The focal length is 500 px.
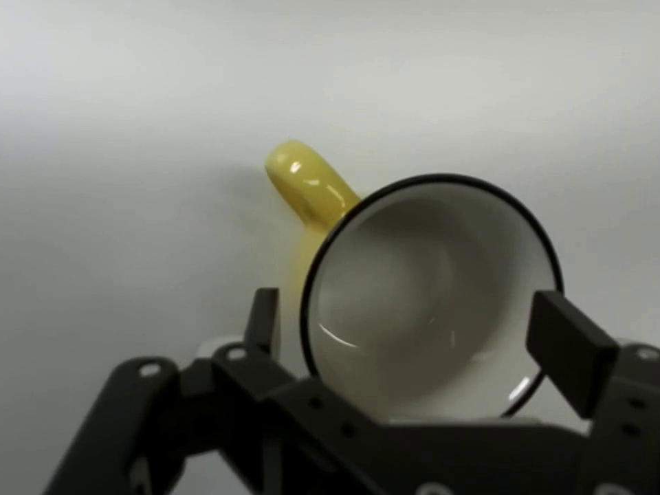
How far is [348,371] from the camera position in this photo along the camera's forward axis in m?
0.237

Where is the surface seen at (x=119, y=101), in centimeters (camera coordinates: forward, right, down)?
(22.7, -9.6, -6.6)

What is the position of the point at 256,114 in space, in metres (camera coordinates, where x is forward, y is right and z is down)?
(0.240, -0.035, -0.064)

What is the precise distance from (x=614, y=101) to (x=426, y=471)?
0.892 feet

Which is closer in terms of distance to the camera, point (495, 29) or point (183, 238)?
point (183, 238)

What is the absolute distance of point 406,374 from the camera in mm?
242

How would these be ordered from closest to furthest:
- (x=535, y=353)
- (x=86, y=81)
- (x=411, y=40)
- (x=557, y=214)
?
1. (x=535, y=353)
2. (x=86, y=81)
3. (x=411, y=40)
4. (x=557, y=214)

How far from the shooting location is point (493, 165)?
268mm

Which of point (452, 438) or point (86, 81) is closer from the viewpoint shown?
point (452, 438)

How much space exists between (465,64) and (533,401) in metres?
0.187

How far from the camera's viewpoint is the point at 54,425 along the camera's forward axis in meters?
0.235

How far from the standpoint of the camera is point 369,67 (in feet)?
0.818

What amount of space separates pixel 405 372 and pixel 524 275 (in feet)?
0.233

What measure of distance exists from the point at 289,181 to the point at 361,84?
6.5cm

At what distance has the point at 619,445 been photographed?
82 mm

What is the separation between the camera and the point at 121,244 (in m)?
0.233

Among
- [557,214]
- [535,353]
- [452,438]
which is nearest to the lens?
[452,438]

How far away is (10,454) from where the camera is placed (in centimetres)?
23.2

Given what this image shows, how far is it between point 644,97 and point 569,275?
105 mm

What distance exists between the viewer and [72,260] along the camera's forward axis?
229 mm

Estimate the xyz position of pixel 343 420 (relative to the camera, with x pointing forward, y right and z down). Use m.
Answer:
(0.088, 0.002, 0.030)

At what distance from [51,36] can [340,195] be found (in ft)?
0.476

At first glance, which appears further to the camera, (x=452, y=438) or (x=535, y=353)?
(x=535, y=353)
